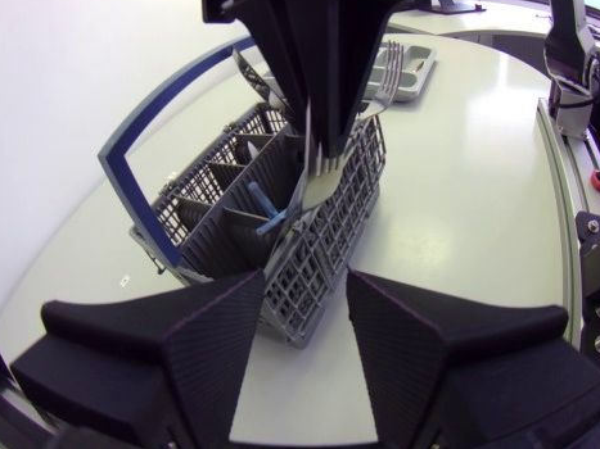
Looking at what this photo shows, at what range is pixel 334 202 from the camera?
0.738ft

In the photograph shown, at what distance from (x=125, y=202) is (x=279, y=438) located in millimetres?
213

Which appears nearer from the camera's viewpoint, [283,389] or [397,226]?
[283,389]

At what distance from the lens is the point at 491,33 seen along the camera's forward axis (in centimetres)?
74.7

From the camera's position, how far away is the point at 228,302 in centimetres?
7.3

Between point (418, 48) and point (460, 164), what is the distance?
0.44m

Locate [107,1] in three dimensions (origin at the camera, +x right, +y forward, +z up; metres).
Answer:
(-0.504, 0.454, 0.555)

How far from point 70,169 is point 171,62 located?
423 millimetres

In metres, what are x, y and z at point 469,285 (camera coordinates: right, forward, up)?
(0.159, 0.237, -0.060)

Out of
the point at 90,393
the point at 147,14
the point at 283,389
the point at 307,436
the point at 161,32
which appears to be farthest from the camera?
the point at 161,32

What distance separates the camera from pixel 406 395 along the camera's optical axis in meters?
0.05

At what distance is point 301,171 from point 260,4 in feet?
0.69

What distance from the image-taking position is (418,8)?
109.7cm

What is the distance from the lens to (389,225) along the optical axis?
0.31 meters

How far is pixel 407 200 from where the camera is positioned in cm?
32.6

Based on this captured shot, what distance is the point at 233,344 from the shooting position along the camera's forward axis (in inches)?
3.00

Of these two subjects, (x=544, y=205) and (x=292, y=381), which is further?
(x=544, y=205)

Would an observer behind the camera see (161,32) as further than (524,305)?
Yes

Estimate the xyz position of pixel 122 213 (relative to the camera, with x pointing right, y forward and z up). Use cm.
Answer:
(-33.4, 47.7, 1.4)

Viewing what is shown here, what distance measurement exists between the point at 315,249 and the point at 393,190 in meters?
0.18

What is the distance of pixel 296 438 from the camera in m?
0.19

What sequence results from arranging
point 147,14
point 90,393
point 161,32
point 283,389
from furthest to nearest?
point 161,32, point 147,14, point 283,389, point 90,393
